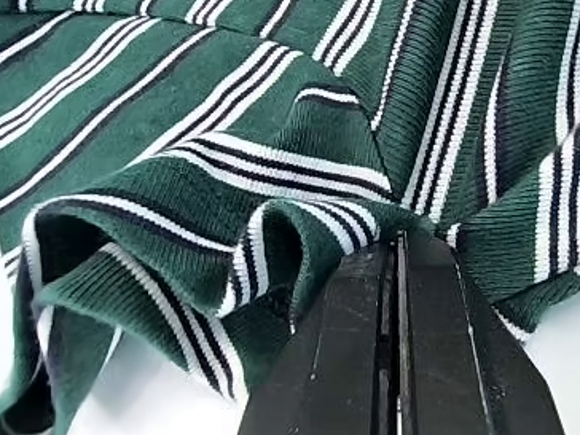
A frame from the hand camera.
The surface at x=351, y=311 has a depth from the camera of 69 millimeters.
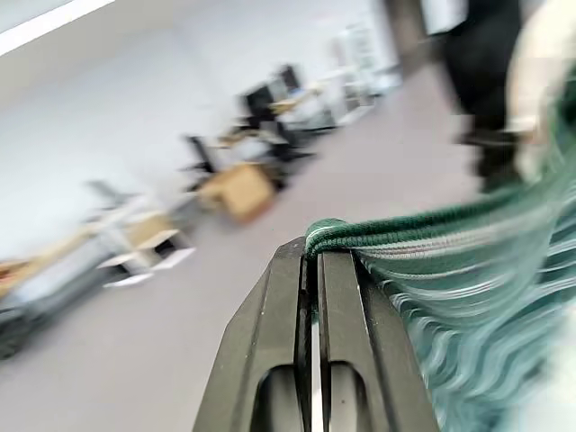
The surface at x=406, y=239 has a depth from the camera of 75 millimeters.
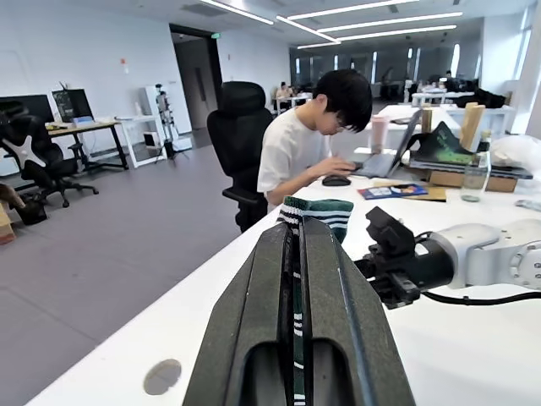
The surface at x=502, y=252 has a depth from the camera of 243 millimeters.
